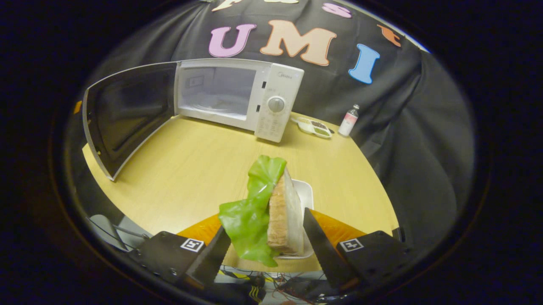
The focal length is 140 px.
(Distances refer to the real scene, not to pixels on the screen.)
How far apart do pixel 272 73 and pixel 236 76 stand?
4.85 inches

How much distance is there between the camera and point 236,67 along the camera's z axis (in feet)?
0.928

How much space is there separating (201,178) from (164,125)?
30.8 centimetres

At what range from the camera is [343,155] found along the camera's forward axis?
18.20 inches

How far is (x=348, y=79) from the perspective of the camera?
527mm

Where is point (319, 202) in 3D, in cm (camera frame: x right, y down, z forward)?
(10.2, 11.5, 26.4)

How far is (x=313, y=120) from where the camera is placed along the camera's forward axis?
0.654m

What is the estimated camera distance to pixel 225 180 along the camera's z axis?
0.839 feet

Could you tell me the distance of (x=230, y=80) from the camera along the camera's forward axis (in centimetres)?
33.0

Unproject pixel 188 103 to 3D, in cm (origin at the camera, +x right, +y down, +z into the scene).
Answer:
(-30.1, -21.1, 38.7)

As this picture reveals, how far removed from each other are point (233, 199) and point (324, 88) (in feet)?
2.322

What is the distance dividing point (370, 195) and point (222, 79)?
59.9 cm

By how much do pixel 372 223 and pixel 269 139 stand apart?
403 mm

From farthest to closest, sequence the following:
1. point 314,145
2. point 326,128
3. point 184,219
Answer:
point 326,128
point 314,145
point 184,219

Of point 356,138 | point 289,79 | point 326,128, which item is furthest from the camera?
point 356,138

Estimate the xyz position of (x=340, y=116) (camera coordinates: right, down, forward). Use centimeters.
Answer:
(40.0, -25.7, 69.5)

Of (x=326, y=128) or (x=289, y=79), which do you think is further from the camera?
(x=326, y=128)

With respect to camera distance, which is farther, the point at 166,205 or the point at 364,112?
the point at 364,112

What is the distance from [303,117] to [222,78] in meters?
0.490

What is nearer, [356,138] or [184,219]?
[184,219]

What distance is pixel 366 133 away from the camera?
0.729m

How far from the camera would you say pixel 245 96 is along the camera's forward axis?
0.368 m

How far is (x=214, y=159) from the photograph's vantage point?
0.293 meters
